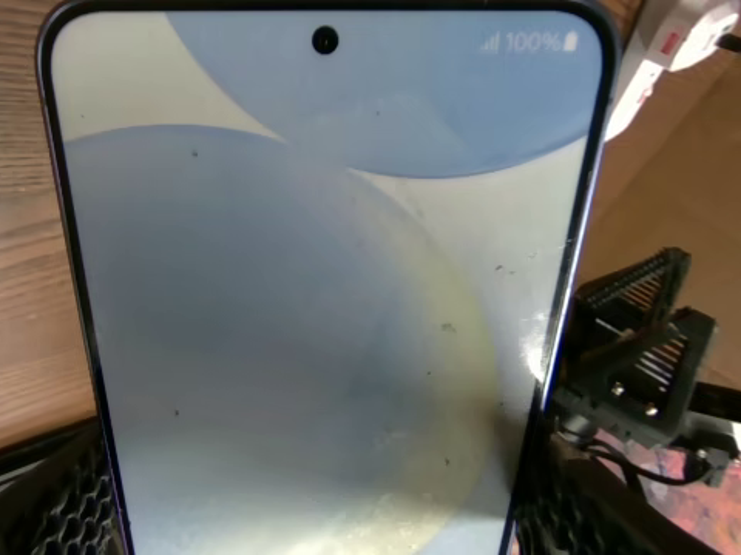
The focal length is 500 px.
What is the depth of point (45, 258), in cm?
25.2
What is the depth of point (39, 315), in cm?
27.5
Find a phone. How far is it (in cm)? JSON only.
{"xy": [324, 154], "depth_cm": 7.2}
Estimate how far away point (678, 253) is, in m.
0.36
